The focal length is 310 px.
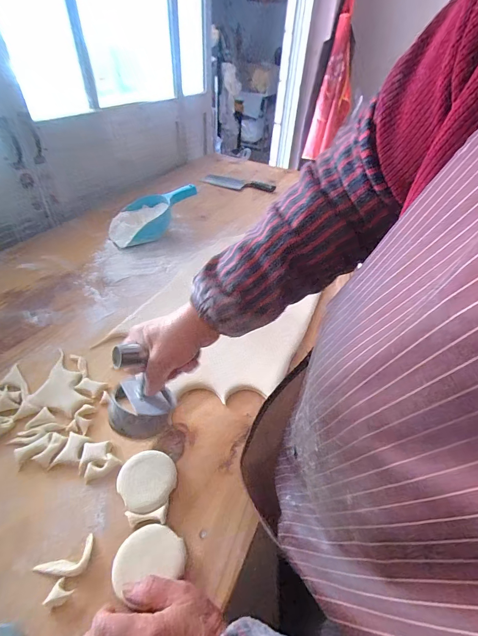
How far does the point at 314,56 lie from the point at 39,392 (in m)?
2.619

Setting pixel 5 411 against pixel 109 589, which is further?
pixel 5 411

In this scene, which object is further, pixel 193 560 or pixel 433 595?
pixel 193 560

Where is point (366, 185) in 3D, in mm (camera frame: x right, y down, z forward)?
(111, -115, 271)

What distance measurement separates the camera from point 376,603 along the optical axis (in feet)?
0.529

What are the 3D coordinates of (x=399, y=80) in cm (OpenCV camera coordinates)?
(11.4, -16.9, 22.2)

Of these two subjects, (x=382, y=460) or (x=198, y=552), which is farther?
(x=198, y=552)

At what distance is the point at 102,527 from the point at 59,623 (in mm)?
84

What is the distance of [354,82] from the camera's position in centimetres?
222.5

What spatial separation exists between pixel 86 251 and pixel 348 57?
2.317 metres

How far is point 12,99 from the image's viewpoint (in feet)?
2.411

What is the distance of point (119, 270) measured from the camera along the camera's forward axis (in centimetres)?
73.9

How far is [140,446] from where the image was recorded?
1.435 feet

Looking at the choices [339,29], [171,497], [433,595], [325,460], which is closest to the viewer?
[433,595]

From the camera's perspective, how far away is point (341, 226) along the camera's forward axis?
300 millimetres

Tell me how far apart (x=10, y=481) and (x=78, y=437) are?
88 mm

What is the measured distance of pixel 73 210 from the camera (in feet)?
3.319

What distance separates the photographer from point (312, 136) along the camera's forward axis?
2.239 metres

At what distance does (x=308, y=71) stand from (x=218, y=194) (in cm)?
177.3

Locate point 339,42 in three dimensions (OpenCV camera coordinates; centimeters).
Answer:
(66.1, -180.8, 204.8)

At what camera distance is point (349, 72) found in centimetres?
215.8

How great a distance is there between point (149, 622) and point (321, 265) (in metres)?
0.369

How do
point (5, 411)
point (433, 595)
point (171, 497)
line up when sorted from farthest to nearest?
point (5, 411) → point (171, 497) → point (433, 595)
